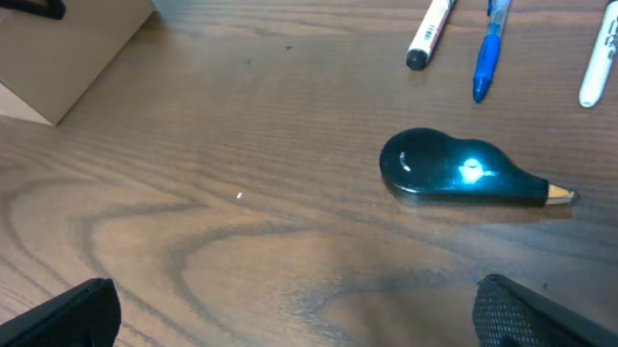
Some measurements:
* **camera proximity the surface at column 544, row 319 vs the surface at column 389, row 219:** the surface at column 544, row 319
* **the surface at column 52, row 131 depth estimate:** 37.4 cm
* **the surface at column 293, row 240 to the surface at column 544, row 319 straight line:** 16.8 cm
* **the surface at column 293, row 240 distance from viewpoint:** 23.3 cm
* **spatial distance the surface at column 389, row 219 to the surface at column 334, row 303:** 5.7 cm
